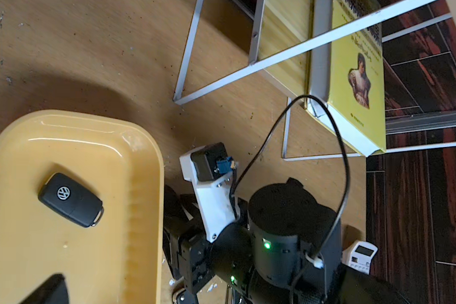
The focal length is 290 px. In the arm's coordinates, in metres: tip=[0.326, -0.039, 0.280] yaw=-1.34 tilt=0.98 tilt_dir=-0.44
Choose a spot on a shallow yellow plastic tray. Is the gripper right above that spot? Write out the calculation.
Shallow yellow plastic tray: pixel (29, 244)
Spot straight below the gripper: (203, 285)
Gap right in the picture ≈ 0.010 m (measured parallel to the ground, though from here the point appears left of the landing spot)
Gap up in the picture ≈ -0.016 m (measured parallel to the ground, though from here the point appears above the landing spot)
Picture right, in the arm's axes = (cos(yaw), sin(yaw)) = (cos(-1.34), sin(-1.34)) = (0.229, -0.973)
Picture up, in the arm's axes = (-sin(yaw), cos(yaw)) = (0.973, 0.229)
Move = gap right × picture right + gap up × picture up = 0.010 × (0.229, -0.973) + (-0.016) × (0.973, 0.229) = (-0.013, -0.013) m
New position = tip + move = (0.326, -0.039) + (-0.013, -0.013) = (0.313, -0.052) m
Distance to move = √((-0.013)² + (-0.013)²) = 0.018 m
Lined up (within 0.02 m)? 0.018 < 0.02, so yes
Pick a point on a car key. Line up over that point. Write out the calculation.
Car key: pixel (63, 194)
Spot straight below the gripper: (203, 285)
Gap right in the picture ≈ 0.032 m (measured parallel to the ground, though from here the point appears left of the landing spot)
Gap up in the picture ≈ 0.032 m
Picture right, in the arm's axes = (cos(yaw), sin(yaw)) = (cos(-1.34), sin(-1.34)) = (0.229, -0.973)
Picture up, in the arm's axes = (-sin(yaw), cos(yaw)) = (0.973, 0.229)
Move = gap right × picture right + gap up × picture up = 0.032 × (0.229, -0.973) + 0.032 × (0.973, 0.229) = (0.038, -0.024) m
New position = tip + move = (0.326, -0.039) + (0.038, -0.024) = (0.364, -0.063) m
Distance to move = √(0.038² + (-0.024)²) = 0.045 m
Lined up to begin with (within 0.02 m)? 0.045 ≥ 0.02, so no
